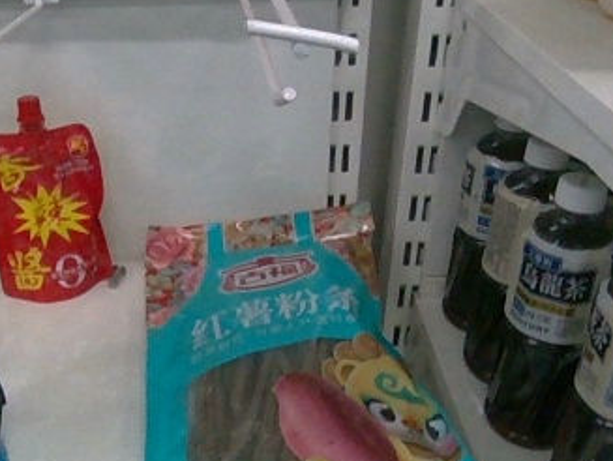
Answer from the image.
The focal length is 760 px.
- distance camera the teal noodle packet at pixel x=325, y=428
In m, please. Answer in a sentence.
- In this image, the depth of the teal noodle packet at pixel x=325, y=428 is roughly 0.451 meters.
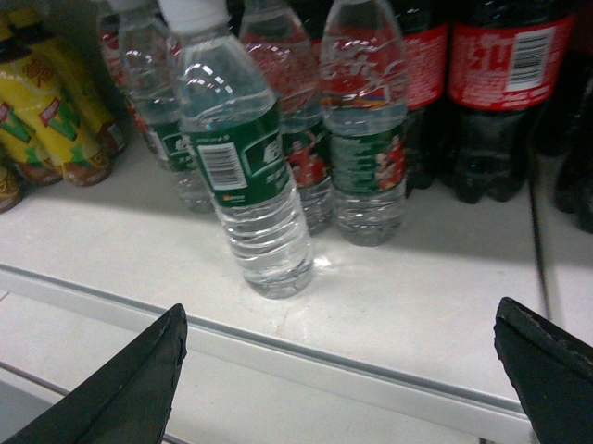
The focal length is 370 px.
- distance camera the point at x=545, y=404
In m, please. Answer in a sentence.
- In this image, the depth of the point at x=545, y=404 is roughly 0.080 meters.
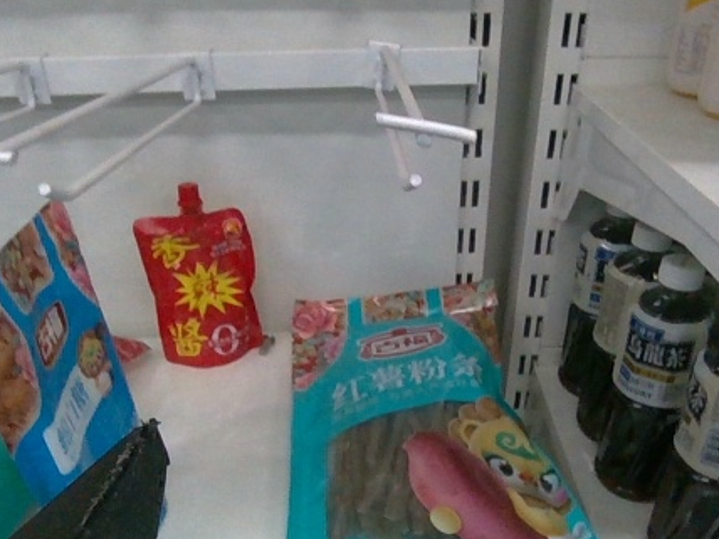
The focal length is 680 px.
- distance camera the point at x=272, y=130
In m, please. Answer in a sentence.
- In this image, the depth of the point at x=272, y=130 is roughly 0.604 meters.
